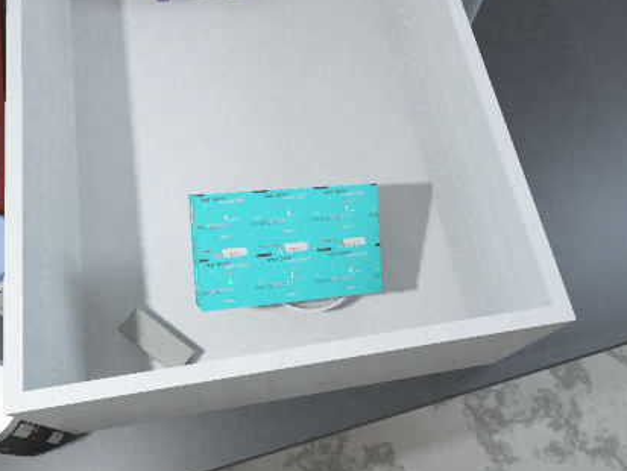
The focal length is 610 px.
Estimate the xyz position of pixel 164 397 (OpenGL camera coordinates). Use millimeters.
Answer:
(-109, -118, -445)

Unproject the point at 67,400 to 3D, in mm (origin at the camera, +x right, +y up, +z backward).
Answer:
(-164, -110, -400)

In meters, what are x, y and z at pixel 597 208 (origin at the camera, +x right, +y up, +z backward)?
(0.307, 0.029, -0.680)

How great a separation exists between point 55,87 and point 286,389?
374mm

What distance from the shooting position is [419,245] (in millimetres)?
644

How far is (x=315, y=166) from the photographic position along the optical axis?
670 mm

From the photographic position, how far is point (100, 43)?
2.331 ft

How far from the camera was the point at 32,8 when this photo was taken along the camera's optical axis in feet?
1.817

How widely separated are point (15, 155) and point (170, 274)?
19.9 centimetres

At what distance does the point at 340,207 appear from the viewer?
54.1 centimetres

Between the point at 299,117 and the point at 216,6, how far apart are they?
18.8 cm

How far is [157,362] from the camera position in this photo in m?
0.578

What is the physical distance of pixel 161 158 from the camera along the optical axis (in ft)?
2.163

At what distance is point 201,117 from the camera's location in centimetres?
68.2

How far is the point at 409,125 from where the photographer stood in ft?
2.292

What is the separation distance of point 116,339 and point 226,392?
6.40 inches
